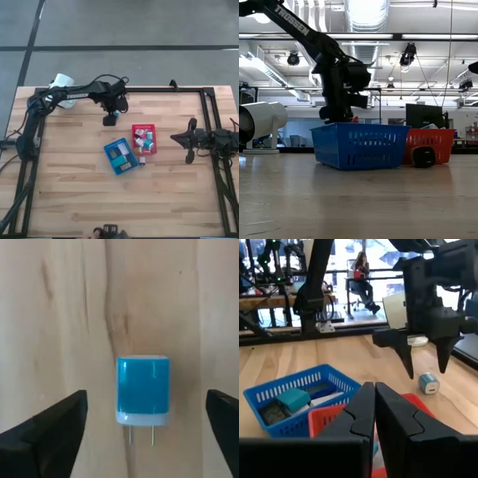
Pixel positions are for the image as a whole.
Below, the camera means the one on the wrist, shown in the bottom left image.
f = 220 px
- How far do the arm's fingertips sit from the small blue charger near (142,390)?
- approx. 0.8 centimetres
